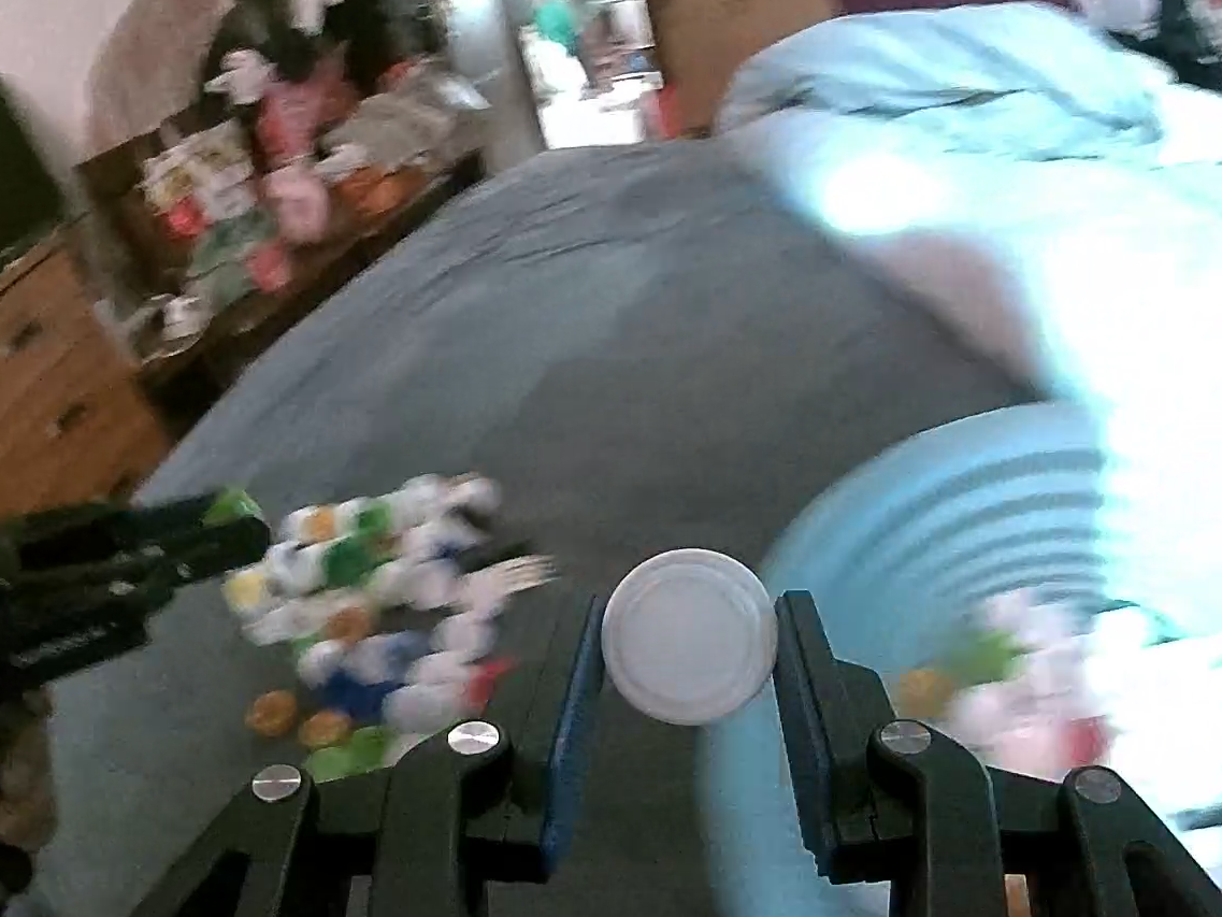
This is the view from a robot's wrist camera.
With respect to the camera, is the white cap at column 690, row 629 moved farther or closer when it's brought to the blue basket at column 989, row 502?
[a] closer [b] farther
b
Which way along the image's horizontal axis does the blue basket at column 989, row 502 need to go to meet the white cap at column 690, row 629? Select left or right.
[a] left [b] right
a
Is the white cap at column 690, row 629 too wide for the fingers, given they open to 0.07 m?
[a] Yes [b] No
b
